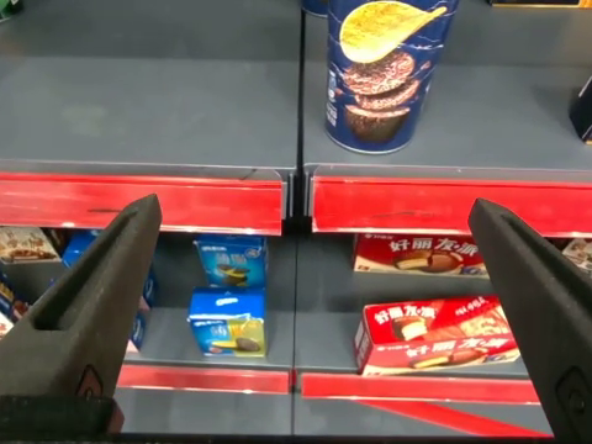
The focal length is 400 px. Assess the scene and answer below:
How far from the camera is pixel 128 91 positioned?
343mm

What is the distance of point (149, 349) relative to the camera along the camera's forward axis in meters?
0.604

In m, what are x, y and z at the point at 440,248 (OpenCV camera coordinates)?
(0.228, 0.042, 0.643)

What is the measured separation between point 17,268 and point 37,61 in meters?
0.458

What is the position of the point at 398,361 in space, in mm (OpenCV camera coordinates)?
(142, 193, 560)

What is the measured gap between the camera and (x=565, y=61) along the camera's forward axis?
0.371 meters

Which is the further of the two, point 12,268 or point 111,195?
point 12,268

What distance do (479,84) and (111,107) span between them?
310 millimetres

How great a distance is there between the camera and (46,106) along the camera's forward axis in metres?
0.325

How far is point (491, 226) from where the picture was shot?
115 mm

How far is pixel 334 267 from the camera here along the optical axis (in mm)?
711

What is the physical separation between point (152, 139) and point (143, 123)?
0.021 meters

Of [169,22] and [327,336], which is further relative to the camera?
[327,336]

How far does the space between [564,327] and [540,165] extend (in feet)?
0.797

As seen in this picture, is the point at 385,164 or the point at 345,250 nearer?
the point at 385,164

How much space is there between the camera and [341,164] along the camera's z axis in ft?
0.964

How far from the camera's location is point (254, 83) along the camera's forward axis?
35.7cm

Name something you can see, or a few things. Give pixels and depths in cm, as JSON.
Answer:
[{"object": "dark blue chip can", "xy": [381, 74], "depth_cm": 25.8}, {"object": "red lip", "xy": [94, 201], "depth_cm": 29.1}]
